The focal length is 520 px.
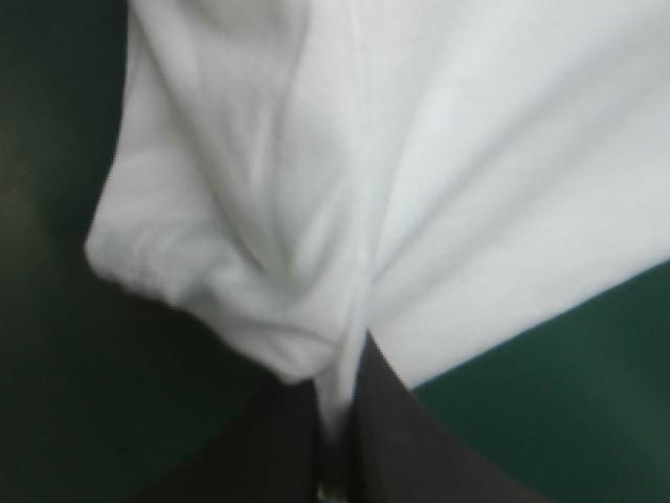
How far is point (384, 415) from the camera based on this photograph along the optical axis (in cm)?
7.9

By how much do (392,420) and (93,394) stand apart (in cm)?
9.6

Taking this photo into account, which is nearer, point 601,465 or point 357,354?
point 357,354

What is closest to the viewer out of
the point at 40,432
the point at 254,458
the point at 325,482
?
the point at 254,458

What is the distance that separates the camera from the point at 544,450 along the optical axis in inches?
7.06

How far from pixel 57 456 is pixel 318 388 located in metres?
0.098

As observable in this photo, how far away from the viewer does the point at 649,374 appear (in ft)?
0.576

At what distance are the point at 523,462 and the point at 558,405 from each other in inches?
0.97

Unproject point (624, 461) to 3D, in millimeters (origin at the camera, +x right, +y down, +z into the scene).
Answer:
(106, 85, 188)

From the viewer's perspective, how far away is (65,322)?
13.1cm

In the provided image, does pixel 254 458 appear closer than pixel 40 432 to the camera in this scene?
Yes

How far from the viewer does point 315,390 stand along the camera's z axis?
8.8 cm

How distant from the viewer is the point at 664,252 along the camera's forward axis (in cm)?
15.5

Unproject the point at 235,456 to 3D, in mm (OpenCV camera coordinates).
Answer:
(-13, 30, 68)

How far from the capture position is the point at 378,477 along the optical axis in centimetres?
6.3

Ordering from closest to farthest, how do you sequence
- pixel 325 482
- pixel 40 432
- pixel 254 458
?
1. pixel 254 458
2. pixel 325 482
3. pixel 40 432

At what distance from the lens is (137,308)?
13.3cm

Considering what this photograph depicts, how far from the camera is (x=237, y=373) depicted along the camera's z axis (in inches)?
5.71

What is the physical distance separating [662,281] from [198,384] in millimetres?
143

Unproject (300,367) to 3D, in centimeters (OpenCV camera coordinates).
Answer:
(-0.5, 2.6, 9.4)

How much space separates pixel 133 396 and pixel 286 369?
69 millimetres

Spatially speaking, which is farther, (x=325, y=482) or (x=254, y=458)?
(x=325, y=482)

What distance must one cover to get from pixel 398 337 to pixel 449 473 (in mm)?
84
